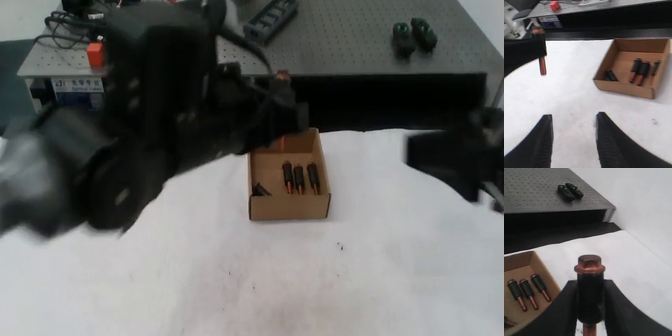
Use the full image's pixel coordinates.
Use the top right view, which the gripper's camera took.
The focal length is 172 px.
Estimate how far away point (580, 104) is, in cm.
54.2
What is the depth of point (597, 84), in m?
0.509
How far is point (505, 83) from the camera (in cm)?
86.3
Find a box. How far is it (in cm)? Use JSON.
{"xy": [623, 89], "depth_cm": 46.2}
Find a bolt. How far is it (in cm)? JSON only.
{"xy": [542, 65], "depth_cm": 26.6}
